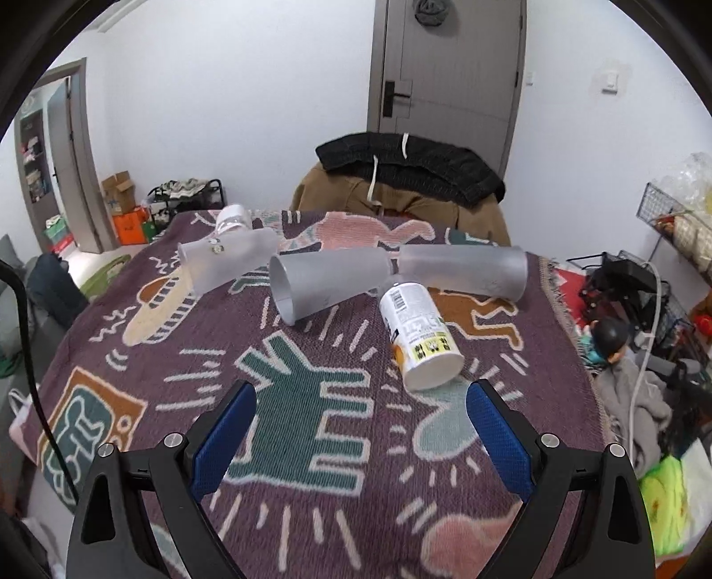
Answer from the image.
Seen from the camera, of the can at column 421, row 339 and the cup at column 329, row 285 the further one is the cup.
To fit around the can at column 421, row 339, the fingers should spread 55 mm.
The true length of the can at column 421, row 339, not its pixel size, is 115 mm.
